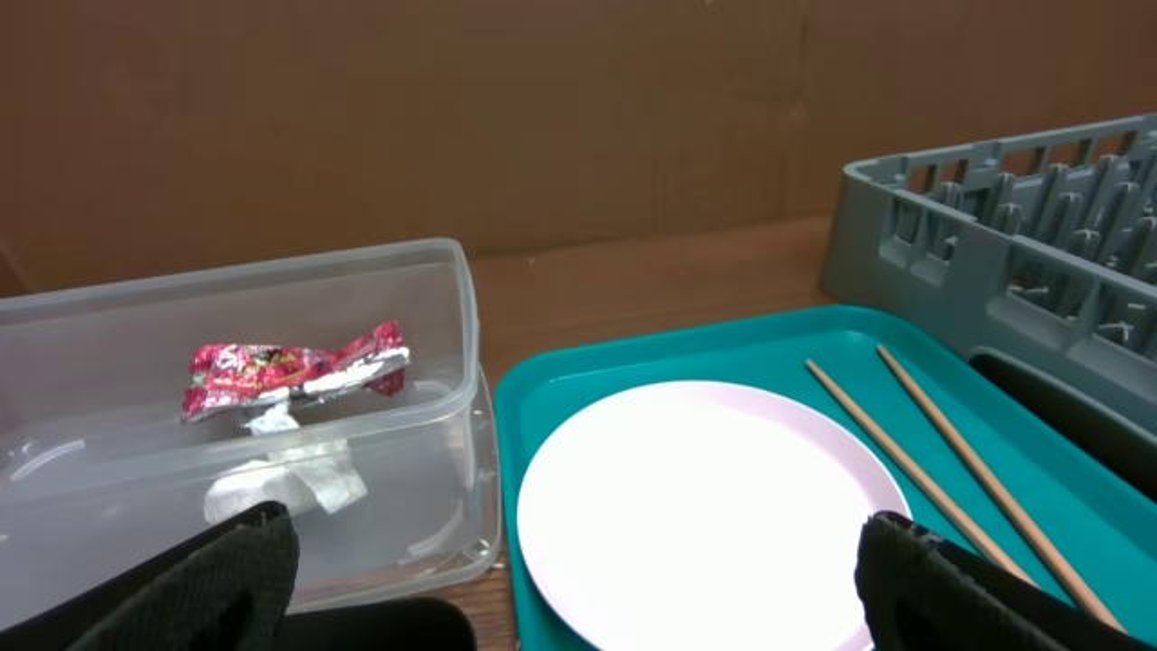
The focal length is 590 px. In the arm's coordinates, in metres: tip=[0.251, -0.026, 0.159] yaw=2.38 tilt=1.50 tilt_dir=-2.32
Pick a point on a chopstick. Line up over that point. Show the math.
Chopstick: at (1051, 554)
Where the gripper would land: below the image
Gap right in the image ≈ 0.206 m
Gap up in the image ≈ 0.112 m
Image right, in the arm's axes = (cos(yaw), sin(yaw)) = (cos(2.38), sin(2.38)) = (-0.724, 0.690)
Image up, in the arm's axes = (-sin(yaw), cos(yaw)) = (-0.690, -0.724)
Move = gap right × image right + gap up × image up = 0.206 × (-0.724, 0.690) + 0.112 × (-0.690, -0.724) = (-0.226, 0.061) m
New position = tip + move = (0.251, -0.026) + (-0.226, 0.061) = (0.025, 0.035) m
Length of the move = √((-0.226)² + 0.061²) = 0.234 m
Lined up before the move (within 0.02 m)? 0.234 ≥ 0.02, so no
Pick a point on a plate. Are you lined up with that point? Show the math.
Plate: at (700, 494)
Where the gripper would land: below the image
Gap right in the image ≈ 0.055 m
Gap up in the image ≈ 0.159 m
Image right, in the arm's axes = (cos(yaw), sin(yaw)) = (cos(2.38), sin(2.38)) = (-0.724, 0.690)
Image up, in the arm's axes = (-sin(yaw), cos(yaw)) = (-0.690, -0.724)
Move = gap right × image right + gap up × image up = 0.055 × (-0.724, 0.690) + 0.159 × (-0.690, -0.724) = (-0.150, -0.077) m
New position = tip + move = (0.251, -0.026) + (-0.150, -0.077) = (0.101, -0.103) m
Length of the move = √((-0.150)² + (-0.077)²) = 0.169 m
Lined up (within 0.02 m)? 0.169 ≥ 0.02, so no
